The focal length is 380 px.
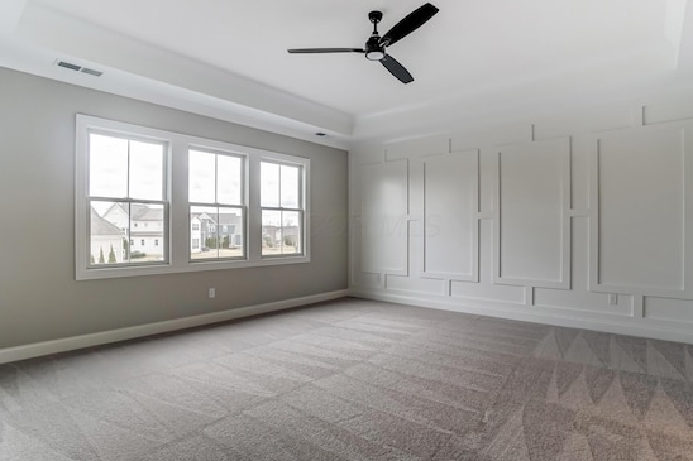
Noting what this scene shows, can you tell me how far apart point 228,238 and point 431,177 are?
3.16 meters

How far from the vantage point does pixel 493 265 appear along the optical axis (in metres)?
5.15

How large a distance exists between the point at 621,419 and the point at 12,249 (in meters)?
5.07

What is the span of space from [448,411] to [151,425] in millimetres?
1894

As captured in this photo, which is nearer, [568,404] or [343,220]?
[568,404]

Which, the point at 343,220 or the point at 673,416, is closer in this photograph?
the point at 673,416

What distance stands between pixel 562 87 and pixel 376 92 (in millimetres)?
2259

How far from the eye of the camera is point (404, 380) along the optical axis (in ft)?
9.93

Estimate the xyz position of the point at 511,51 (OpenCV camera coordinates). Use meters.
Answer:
(1.68, -1.83, 3.73)

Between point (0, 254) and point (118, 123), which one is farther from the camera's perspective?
point (118, 123)

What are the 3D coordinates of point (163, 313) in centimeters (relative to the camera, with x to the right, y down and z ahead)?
(-216, 99, 457)

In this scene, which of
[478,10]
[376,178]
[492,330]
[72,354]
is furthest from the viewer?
[376,178]

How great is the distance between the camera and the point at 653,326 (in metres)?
4.01

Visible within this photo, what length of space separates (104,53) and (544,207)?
5095mm

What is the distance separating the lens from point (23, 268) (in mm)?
3617

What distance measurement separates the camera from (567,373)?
10.3ft

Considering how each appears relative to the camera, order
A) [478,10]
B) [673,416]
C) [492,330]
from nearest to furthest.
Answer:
[673,416] → [478,10] → [492,330]

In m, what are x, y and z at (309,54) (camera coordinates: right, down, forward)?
(-0.38, -1.84, 3.92)

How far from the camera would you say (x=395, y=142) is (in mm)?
6255

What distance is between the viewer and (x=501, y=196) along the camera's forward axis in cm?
510

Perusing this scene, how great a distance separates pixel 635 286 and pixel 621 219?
764mm

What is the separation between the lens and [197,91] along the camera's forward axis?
13.8 ft

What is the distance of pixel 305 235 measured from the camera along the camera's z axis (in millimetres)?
6208
